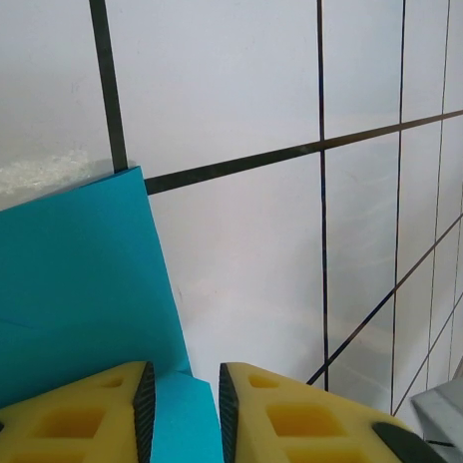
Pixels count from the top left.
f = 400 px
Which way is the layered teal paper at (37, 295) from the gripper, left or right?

left

